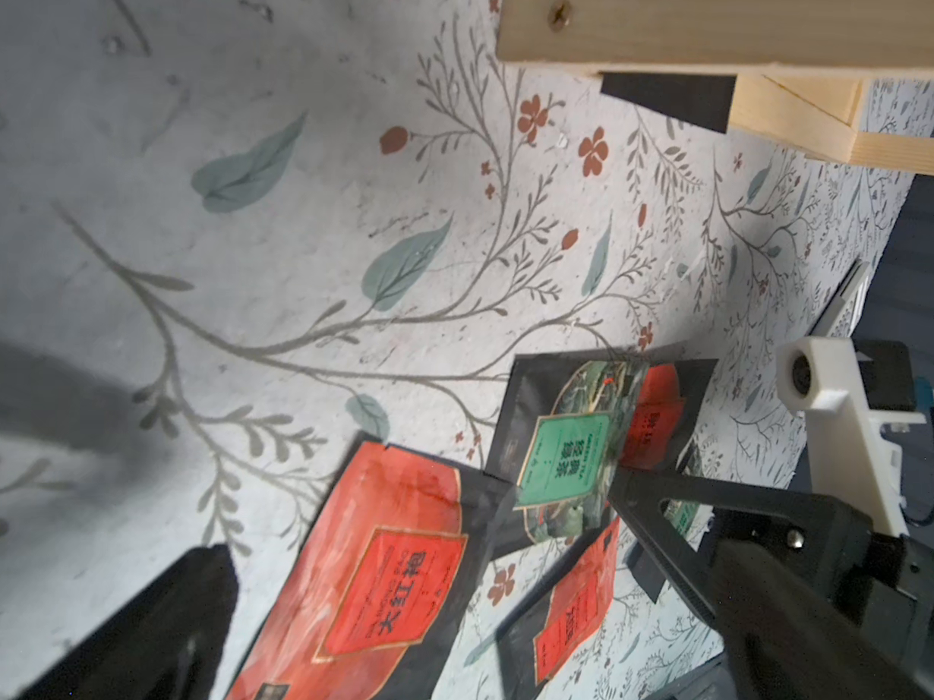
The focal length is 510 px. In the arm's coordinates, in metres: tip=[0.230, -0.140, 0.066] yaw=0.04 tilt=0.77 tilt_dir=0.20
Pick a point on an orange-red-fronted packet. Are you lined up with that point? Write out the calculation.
Orange-red-fronted packet: at (349, 654)
Where the gripper would land if lowered straight down: (324, 436)
Offset right in the picture ≈ 0.000 m
Offset up in the picture ≈ -0.074 m
Picture right, in the arm's axes = (cos(yaw), sin(yaw)) = (cos(0.04), sin(0.04)) = (0.999, 0.040)
Picture up, in the arm's axes = (-sin(yaw), cos(yaw)) = (-0.040, 0.999)
Move = offset right * picture right + offset up * picture up = 0.000 * (0.999, 0.040) + (-0.074) * (-0.040, 0.999) = (0.003, -0.074) m
Target = tip + move = (0.230, -0.140) + (0.003, -0.074) = (0.233, -0.214) m
Distance to move = sqrt(0.003^2 + (-0.074)^2) = 0.074 m
Lined up (within 0.02 m)? 0.074 >= 0.02, so no
